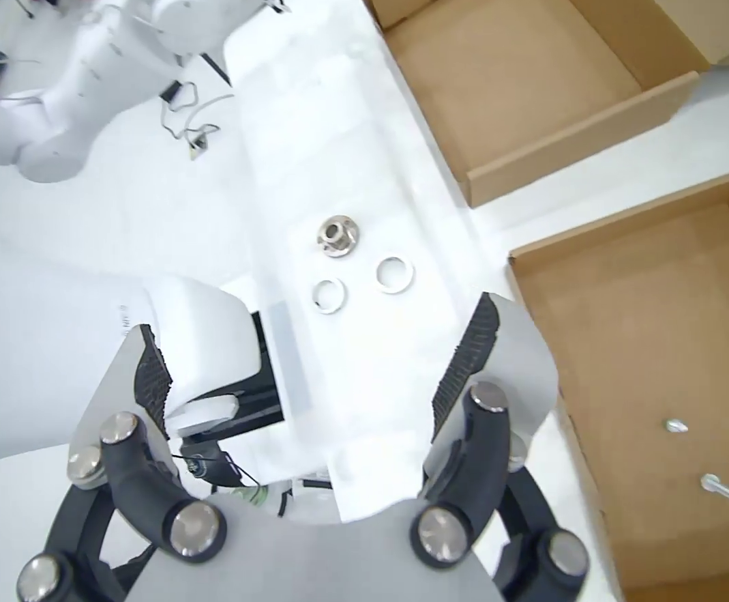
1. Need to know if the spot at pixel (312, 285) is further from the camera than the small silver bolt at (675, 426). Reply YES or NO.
YES
